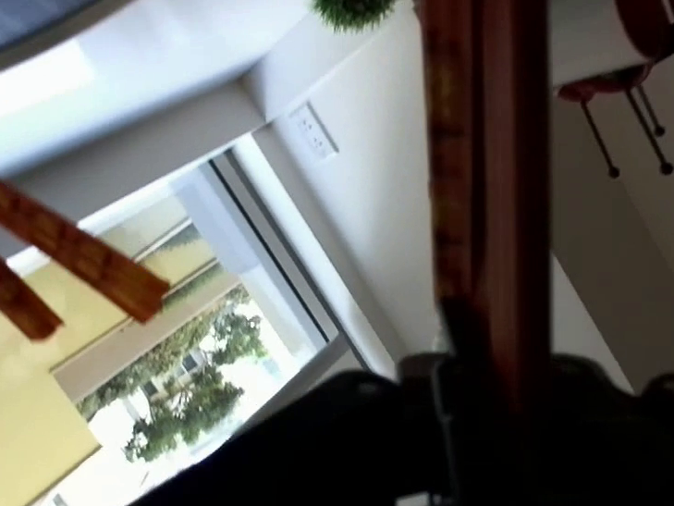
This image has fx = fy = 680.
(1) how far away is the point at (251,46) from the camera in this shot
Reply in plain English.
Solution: The point at (251,46) has a depth from the camera of 113.5 centimetres.
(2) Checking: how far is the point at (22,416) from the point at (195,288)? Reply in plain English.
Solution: Taking depth into account, the point at (22,416) and the point at (195,288) are 46.4 centimetres apart.
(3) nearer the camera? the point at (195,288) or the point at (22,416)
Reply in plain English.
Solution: Comparing how far the point at (195,288) and the point at (22,416) are from the camera, the nearer is the point at (22,416).
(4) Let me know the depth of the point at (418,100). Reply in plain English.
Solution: Measured from the camera, the point at (418,100) is 117.2 centimetres away.
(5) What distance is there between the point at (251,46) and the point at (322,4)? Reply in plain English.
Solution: The direct distance between the point at (251,46) and the point at (322,4) works out to 32.1 centimetres.
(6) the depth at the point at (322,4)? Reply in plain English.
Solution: Looking through the camera, the point at (322,4) is about 84.1 centimetres away.
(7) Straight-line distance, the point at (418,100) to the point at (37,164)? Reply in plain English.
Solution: The point at (37,164) lies at a distance from the point at (418,100) of about 62.0 centimetres.
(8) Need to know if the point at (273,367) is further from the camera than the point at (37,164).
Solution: yep
